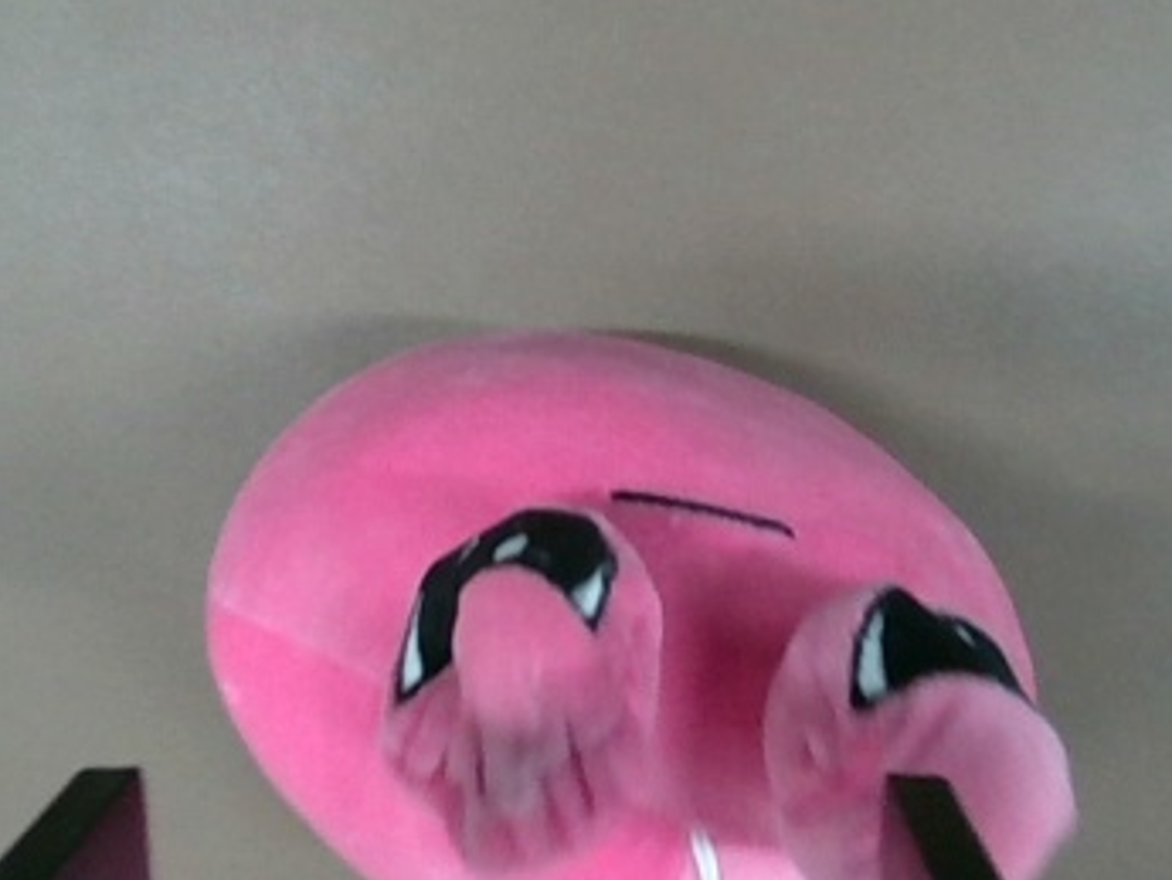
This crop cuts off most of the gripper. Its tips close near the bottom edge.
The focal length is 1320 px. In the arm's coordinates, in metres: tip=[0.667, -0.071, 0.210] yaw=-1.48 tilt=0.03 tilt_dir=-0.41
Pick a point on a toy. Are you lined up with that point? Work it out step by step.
Toy: at (589, 630)
Where the gripper would land: (524, 751)
Error right in the image ≈ 0.011 m
Error up in the image ≈ 0.016 m
Image right, in the arm's axes = (cos(yaw), sin(yaw)) = (cos(-1.48), sin(-1.48)) = (0.091, -0.996)
Image up, in the arm's axes = (-sin(yaw), cos(yaw)) = (0.996, 0.091)
Move = error right * image right + error up * image up = 0.011 * (0.091, -0.996) + 0.016 * (0.996, 0.091) = (0.017, -0.009) m
Target = tip + move = (0.667, -0.071) + (0.017, -0.009) = (0.684, -0.080) m
Distance to move = sqrt(0.017^2 + (-0.009)^2) = 0.019 m
Lined up (within 0.02 m)? 0.019 < 0.02, so yes
